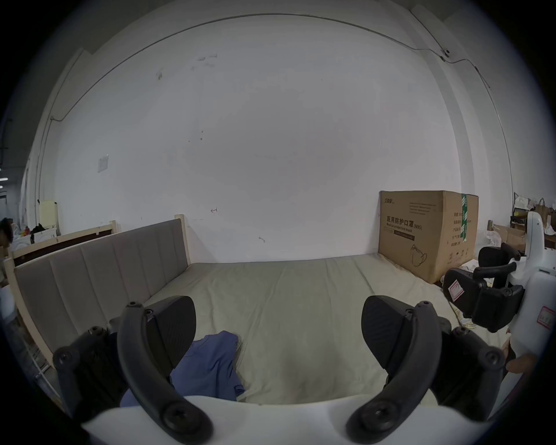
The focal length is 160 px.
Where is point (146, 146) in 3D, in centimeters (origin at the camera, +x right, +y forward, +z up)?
(-112.2, 100.9, 65.3)

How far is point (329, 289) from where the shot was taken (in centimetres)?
73.4

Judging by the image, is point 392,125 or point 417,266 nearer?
point 417,266

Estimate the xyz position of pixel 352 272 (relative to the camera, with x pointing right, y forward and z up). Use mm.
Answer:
(440, 882, -292)

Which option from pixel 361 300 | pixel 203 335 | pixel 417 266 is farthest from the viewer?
pixel 417 266

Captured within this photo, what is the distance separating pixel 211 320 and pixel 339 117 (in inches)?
57.35

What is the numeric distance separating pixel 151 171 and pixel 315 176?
129.5 cm

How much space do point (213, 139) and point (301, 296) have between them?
1149 millimetres

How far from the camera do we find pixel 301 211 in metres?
1.123

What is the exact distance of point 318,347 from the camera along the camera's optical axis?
15.53 inches

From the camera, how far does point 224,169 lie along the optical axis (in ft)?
3.503

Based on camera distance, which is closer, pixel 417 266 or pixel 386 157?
pixel 417 266

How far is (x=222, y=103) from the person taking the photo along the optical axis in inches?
38.89

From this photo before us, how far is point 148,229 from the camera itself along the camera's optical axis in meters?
0.704

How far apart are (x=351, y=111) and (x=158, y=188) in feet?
5.372

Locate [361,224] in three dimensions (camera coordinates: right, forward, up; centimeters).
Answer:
(62.8, 114.8, -1.1)

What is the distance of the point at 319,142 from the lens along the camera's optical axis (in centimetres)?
105.3

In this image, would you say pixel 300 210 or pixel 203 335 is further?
pixel 300 210

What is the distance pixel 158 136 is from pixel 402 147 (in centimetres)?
204.7

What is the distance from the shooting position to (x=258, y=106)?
1.002 meters

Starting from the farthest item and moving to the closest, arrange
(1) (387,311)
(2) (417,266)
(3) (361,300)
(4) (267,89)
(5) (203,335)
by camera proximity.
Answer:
(4) (267,89)
(2) (417,266)
(3) (361,300)
(5) (203,335)
(1) (387,311)

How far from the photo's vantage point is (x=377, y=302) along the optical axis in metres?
0.075

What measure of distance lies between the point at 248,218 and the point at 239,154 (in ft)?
1.467
